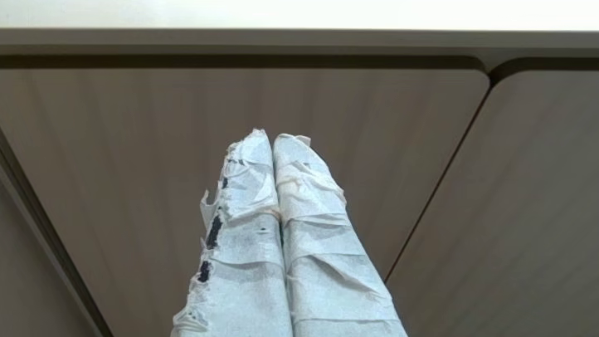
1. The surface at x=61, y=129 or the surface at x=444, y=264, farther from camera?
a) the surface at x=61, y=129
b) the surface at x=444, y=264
b
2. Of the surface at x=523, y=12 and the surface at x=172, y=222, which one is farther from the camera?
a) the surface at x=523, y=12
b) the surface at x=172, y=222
b
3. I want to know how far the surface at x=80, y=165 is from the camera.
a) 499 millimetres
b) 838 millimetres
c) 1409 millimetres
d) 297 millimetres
a
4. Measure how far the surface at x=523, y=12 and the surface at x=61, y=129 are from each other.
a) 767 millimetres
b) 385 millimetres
b
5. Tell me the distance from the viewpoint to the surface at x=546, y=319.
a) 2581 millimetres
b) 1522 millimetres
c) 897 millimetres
c
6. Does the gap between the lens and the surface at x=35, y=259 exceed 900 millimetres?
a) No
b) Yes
a
